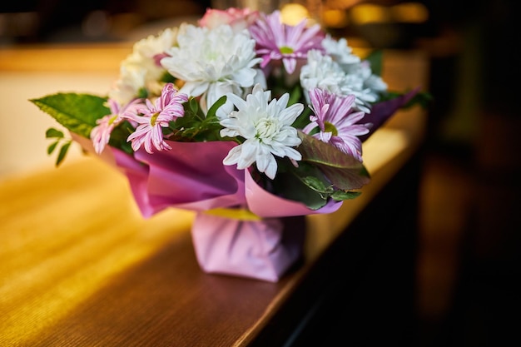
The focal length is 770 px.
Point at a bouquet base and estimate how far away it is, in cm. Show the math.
Position in the image: (248, 245)
Edges: (193, 243), (302, 247)
Apparent size = √((302 - 193)² + (247 - 243)²) = 109 px
True size ≈ 8.7 cm
Distance = focal length · true size / apparent size = 770 · 8.7 / 109 = 61.5 cm
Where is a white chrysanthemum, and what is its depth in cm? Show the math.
Position in the image: (212, 61)
Edges: (163, 58), (259, 61)
Apparent size = √((259 - 163)² + (61 - 58)²) = 96 px
True size ≈ 6.8 cm
Distance = focal length · true size / apparent size = 770 · 6.8 / 96 = 54.5 cm
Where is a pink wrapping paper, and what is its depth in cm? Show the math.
Position in the image: (225, 190)
Edges: (72, 135), (334, 210)
Apparent size = √((334 - 72)² + (210 - 135)²) = 273 px
True size ≈ 21.1 cm
Distance = focal length · true size / apparent size = 770 · 21.1 / 273 = 59.5 cm
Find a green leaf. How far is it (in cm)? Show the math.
Position in the image: (74, 111)
Edges: (29, 100), (109, 113)
Apparent size = √((109 - 29)² + (113 - 100)²) = 81 px
True size ≈ 6.3 cm
Distance = focal length · true size / apparent size = 770 · 6.3 / 81 = 59.9 cm
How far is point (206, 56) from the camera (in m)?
0.552
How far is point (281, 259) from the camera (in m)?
0.608
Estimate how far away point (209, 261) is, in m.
0.626
